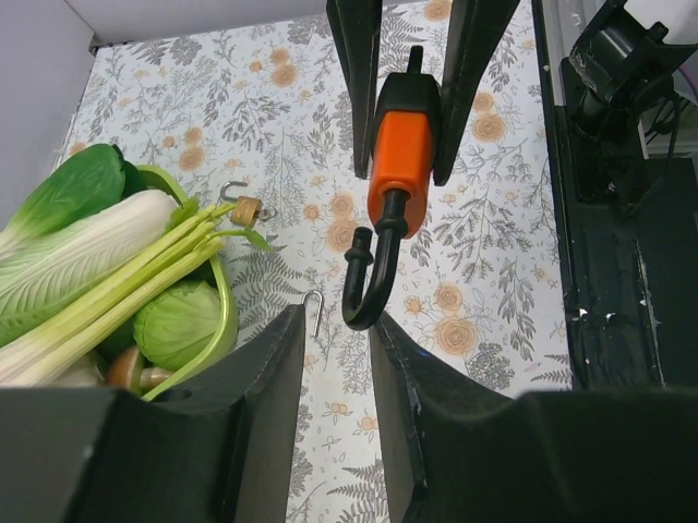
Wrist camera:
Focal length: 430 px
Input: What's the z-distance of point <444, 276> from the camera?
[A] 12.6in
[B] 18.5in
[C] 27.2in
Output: [B]
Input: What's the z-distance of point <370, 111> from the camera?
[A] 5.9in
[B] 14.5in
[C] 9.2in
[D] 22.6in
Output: [A]
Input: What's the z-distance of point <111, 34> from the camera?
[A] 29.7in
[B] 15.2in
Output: [A]
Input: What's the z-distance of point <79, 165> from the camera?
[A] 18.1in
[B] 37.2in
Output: [A]
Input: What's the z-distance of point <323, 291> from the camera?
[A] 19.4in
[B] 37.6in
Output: [A]
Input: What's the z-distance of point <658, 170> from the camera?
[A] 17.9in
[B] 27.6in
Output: [A]
